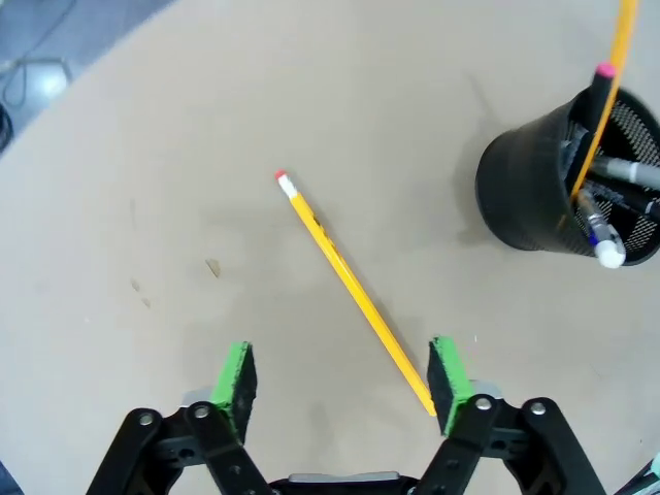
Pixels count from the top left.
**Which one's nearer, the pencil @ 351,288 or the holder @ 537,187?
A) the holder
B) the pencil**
A

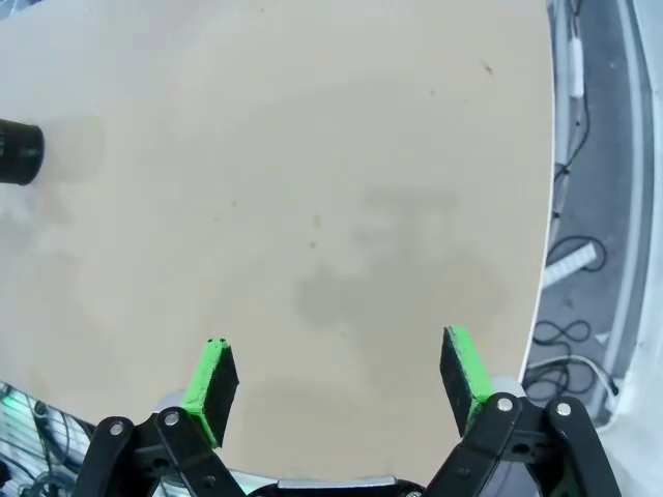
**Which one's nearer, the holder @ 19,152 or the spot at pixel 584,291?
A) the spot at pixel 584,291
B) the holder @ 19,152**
B

